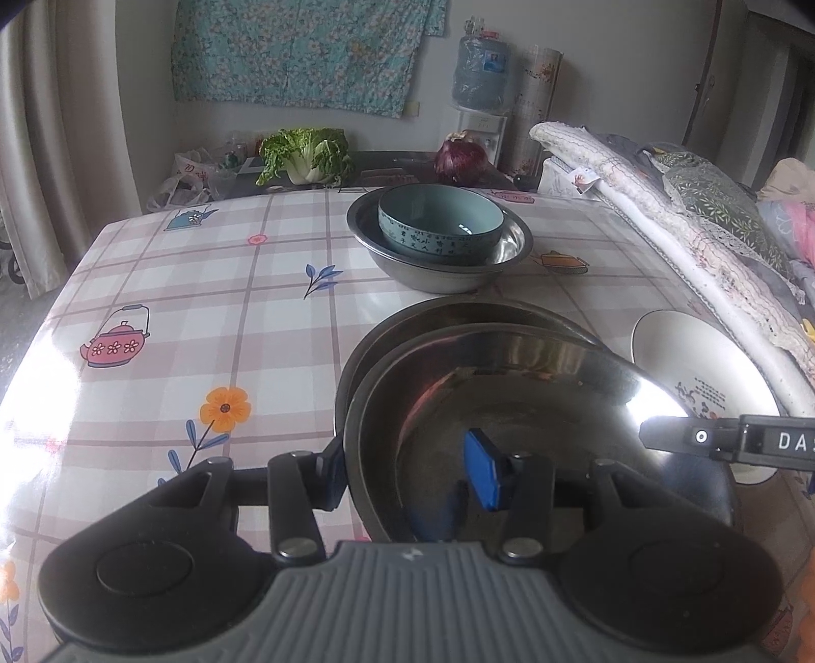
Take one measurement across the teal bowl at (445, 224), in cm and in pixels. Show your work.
Actual span ≈ 10.4 cm
Opposite edges: (378, 214), (501, 233)
Apparent span = sqrt((501 - 378)^2 + (233 - 214)^2) = 124 px
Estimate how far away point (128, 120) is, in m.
1.000
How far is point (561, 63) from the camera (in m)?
1.542
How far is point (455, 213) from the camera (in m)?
0.361
